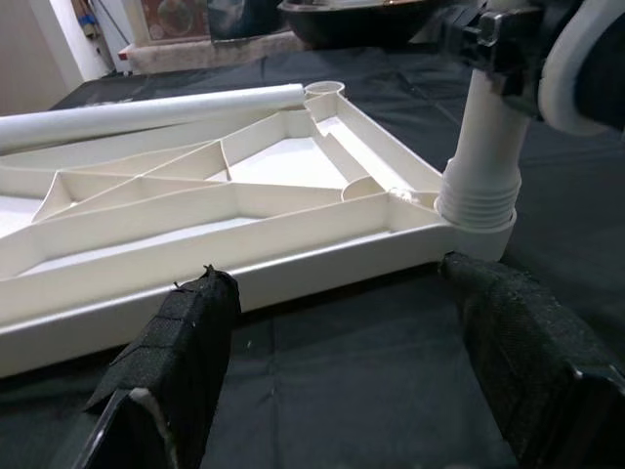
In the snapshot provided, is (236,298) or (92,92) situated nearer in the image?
(236,298)

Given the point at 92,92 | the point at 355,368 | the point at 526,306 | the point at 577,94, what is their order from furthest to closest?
the point at 92,92 → the point at 355,368 → the point at 577,94 → the point at 526,306

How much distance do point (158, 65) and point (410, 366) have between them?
42.06 inches

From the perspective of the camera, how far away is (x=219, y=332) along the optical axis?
88mm

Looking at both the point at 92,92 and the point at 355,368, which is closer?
the point at 355,368

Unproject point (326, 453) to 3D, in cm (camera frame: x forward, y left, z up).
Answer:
(17.2, -0.5, -9.6)

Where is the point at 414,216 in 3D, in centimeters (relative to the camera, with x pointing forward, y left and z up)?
(24.4, -6.1, 1.0)

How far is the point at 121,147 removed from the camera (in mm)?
420

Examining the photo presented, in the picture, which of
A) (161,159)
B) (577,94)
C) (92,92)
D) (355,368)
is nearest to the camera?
(577,94)

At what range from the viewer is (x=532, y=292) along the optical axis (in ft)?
0.244

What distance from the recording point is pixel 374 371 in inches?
7.93

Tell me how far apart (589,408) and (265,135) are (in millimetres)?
398

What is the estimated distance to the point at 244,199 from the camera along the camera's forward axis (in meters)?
0.303

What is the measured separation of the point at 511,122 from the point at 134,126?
0.368 m

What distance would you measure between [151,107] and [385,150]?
248mm

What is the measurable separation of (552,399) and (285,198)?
0.242 m

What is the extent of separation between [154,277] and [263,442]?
0.107 m

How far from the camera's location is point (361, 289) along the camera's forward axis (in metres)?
0.245

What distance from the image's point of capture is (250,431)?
0.184 metres

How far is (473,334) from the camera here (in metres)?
0.087

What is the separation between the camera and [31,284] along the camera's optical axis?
210mm

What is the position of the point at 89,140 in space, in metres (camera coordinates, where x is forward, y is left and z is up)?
(0.426, 0.242, 0.100)

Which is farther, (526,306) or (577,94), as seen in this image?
(577,94)
